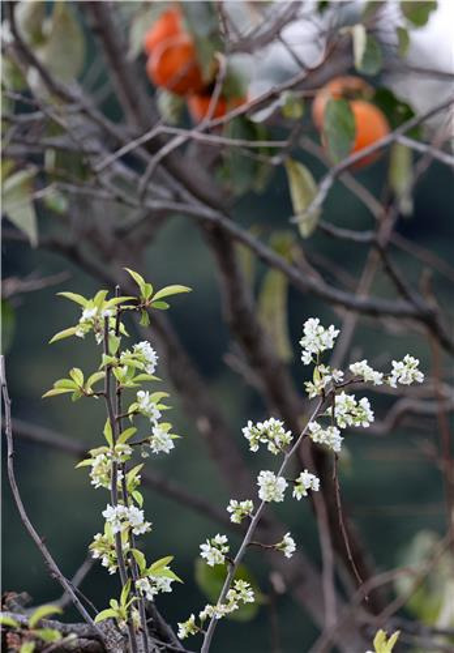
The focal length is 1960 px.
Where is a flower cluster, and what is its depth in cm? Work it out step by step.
Position in the image: (219, 609)
Endpoints: (178, 635), (251, 588)
Size in the image = sqrt((251 - 178)^2 + (635 - 588)^2) = 87 px
Actual size: about 5.9 cm
Depth = focal length * actual size / size in the image = 1960 * 5.9 / 87 = 132.9 cm
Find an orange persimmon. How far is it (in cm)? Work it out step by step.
Position in the image: (175, 67)
Endpoints: (161, 43), (192, 92)
Size in the image = sqrt((192 - 161)^2 + (92 - 43)^2) = 58 px
Actual size: about 7.2 cm
Depth = focal length * actual size / size in the image = 1960 * 7.2 / 58 = 243.3 cm
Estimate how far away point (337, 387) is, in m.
1.316
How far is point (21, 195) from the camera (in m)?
2.289
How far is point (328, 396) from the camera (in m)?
1.325
